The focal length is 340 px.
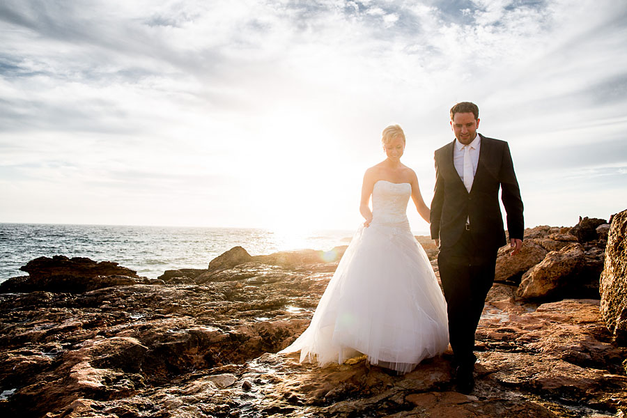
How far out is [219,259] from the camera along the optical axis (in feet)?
45.3

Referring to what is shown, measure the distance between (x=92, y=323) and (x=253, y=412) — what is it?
4304 mm

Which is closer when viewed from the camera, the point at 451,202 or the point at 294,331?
the point at 451,202

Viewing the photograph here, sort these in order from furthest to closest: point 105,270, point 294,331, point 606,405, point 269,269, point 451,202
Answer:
point 105,270 → point 269,269 → point 294,331 → point 451,202 → point 606,405

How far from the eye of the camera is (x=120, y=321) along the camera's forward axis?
580cm

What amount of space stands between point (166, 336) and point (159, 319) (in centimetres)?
140

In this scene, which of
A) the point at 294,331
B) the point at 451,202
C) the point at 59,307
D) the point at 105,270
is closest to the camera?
the point at 451,202

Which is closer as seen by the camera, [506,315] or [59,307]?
[506,315]

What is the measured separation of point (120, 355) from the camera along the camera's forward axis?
386 centimetres

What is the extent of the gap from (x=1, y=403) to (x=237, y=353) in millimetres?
2273

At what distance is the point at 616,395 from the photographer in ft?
8.54

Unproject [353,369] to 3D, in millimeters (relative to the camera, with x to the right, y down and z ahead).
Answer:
(401, 1606, 3359)

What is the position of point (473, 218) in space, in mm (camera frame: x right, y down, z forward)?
(1590, 94, 3342)

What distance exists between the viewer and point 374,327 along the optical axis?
3.32m

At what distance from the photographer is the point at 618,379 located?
2820 millimetres

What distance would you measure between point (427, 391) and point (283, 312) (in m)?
3.79

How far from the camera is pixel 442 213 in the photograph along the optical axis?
11.8 ft

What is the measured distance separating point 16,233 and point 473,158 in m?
87.0

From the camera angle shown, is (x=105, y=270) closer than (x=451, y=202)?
No

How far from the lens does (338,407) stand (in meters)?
2.69

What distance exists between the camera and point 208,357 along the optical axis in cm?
420

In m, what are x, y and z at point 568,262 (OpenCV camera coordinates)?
(4.36, 0.91, 5.74)

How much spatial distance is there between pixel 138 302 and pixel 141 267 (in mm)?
14791
